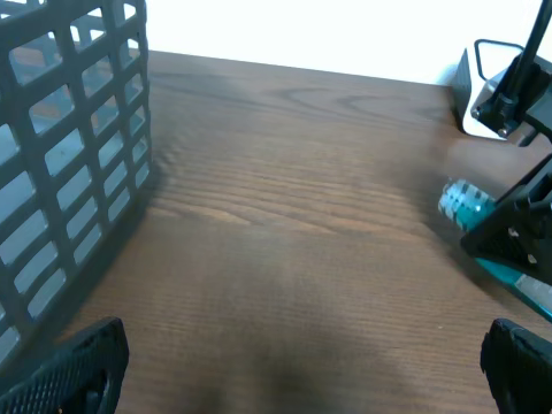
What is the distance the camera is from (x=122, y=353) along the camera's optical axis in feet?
0.342

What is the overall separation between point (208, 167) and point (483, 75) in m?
0.346

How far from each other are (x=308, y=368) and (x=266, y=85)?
38.8cm

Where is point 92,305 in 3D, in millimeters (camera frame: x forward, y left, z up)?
(256, 121, -65)

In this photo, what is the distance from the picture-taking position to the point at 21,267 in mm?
175

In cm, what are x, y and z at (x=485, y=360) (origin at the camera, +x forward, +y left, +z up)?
(9.0, -5.3, -3.9)

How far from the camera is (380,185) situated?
0.368 meters

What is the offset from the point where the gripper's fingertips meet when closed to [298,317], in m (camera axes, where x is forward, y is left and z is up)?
(0.162, -0.010, -0.042)

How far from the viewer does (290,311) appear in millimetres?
260

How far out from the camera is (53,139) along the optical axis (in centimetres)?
17.3

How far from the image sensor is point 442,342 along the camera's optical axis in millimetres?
248

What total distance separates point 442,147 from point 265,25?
0.307 m

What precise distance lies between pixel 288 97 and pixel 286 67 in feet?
0.313

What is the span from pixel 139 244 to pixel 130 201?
4.2 cm

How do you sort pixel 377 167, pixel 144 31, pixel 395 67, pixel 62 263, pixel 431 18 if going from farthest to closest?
pixel 395 67, pixel 431 18, pixel 377 167, pixel 144 31, pixel 62 263

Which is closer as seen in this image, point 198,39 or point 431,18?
point 431,18

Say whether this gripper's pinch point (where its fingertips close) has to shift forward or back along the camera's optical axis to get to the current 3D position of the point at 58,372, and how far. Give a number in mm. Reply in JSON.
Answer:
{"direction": "back", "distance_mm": 17}

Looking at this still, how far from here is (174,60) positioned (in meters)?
0.551

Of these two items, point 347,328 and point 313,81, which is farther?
point 313,81

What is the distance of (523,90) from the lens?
19.4cm

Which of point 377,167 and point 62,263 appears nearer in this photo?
point 62,263

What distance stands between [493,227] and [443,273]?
0.249 ft

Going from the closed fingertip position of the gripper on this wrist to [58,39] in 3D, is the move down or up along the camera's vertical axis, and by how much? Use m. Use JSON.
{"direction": "up", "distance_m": 0.103}

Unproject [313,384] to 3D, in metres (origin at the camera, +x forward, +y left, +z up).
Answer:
(0.224, -0.023, -0.108)

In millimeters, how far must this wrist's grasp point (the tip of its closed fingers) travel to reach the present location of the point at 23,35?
146

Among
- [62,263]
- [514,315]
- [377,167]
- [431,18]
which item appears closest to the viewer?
[62,263]

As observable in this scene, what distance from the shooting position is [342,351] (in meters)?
0.241
